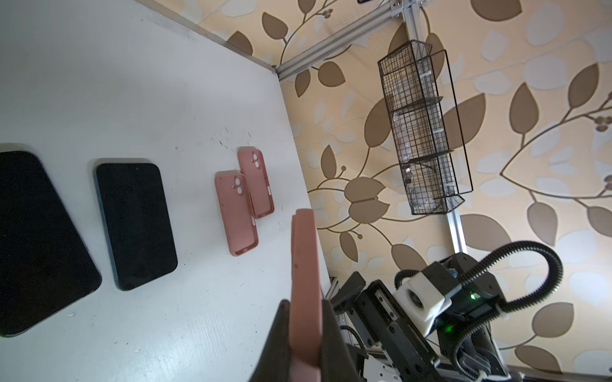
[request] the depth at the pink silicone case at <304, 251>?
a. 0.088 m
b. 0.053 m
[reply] a
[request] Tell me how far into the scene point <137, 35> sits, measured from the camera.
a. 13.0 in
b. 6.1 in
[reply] a
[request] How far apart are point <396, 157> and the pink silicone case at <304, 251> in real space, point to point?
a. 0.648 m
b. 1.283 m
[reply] a
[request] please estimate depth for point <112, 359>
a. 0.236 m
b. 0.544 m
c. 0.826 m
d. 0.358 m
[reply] a
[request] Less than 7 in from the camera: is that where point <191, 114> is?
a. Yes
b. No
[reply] b
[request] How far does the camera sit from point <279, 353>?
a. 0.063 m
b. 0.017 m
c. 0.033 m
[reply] a
